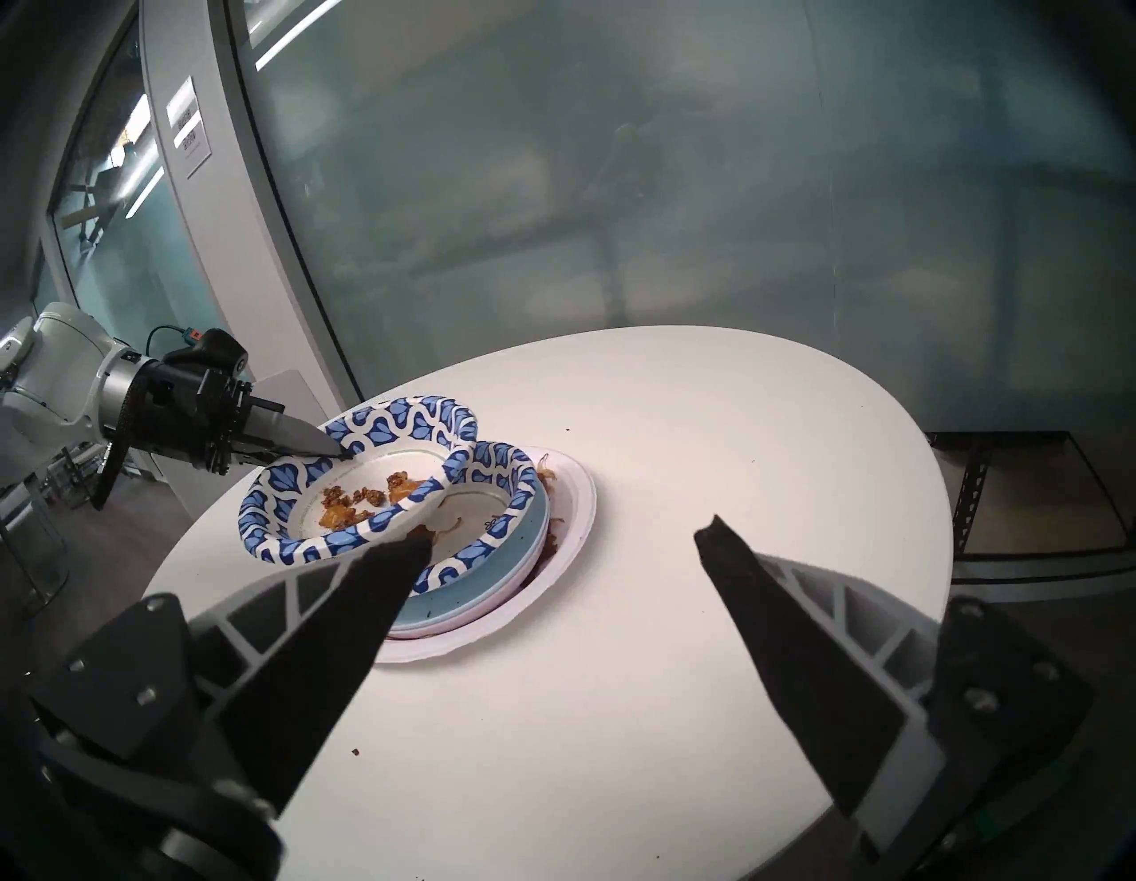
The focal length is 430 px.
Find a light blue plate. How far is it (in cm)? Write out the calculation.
Pixel: (475, 585)
Opposite edges: (419, 625), (548, 507)
Size in pixels = sqrt((548 - 419)**2 + (625 - 507)**2) = 175 px
Physical size ~ 12.0 cm
Distance from the camera = focal length * physical size / size in pixels = 430 * 12.0 / 175 = 29.5 cm
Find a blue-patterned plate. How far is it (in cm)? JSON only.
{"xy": [424, 435], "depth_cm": 37.1}
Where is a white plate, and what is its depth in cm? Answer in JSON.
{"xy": [573, 490], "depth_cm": 37.4}
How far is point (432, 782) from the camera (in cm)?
20.1
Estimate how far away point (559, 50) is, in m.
0.70
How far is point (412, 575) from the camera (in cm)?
10.2
